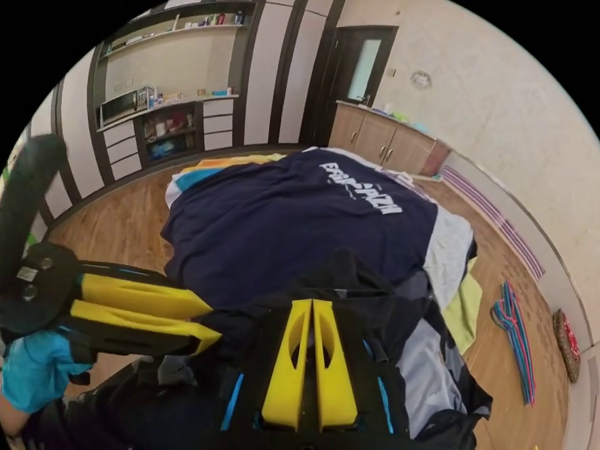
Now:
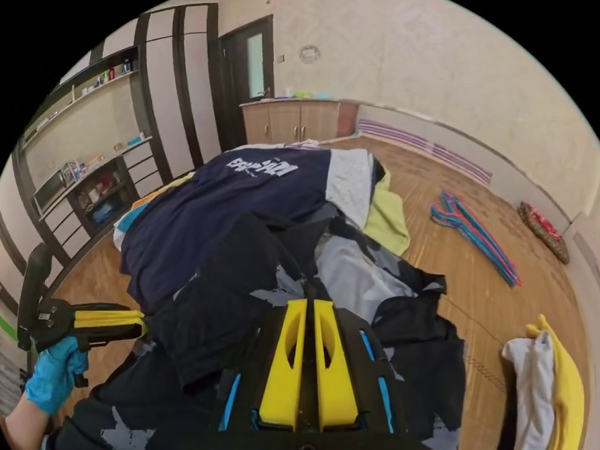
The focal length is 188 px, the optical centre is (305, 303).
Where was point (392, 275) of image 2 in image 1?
[453, 379]
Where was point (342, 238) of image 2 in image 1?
[430, 327]
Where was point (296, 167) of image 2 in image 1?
[400, 210]
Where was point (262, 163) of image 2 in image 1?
[362, 184]
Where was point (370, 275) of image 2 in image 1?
[441, 379]
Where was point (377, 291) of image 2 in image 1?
[439, 397]
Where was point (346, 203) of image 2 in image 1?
[438, 278]
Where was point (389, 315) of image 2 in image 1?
[441, 426]
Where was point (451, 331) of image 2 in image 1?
[473, 446]
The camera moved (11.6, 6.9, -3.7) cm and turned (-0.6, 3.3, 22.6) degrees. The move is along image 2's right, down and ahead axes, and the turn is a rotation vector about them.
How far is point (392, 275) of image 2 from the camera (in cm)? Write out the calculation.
Match in image 1: (453, 379)
Lens distortion: too large to triangulate
Depth by eye: about 29.1 cm
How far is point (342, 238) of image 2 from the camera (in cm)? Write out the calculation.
Match in image 1: (430, 327)
Lens distortion: too large to triangulate
Depth by eye: about 30.6 cm
